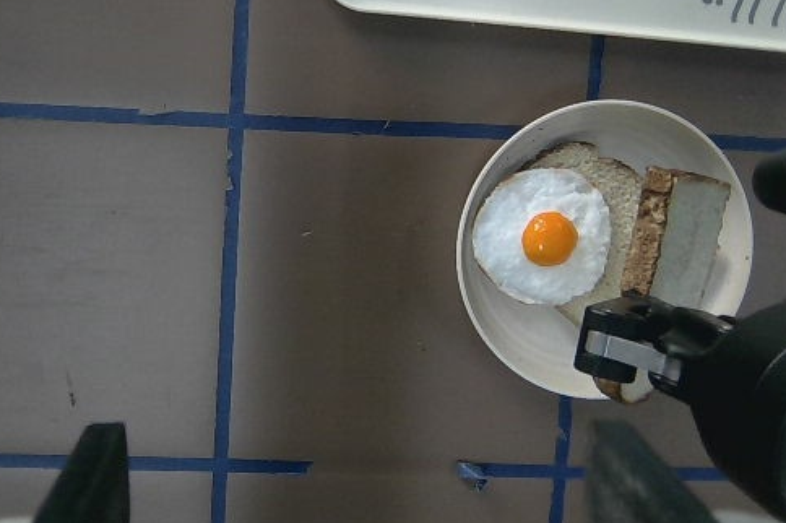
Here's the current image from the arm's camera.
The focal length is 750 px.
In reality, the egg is 9 centimeters wide.
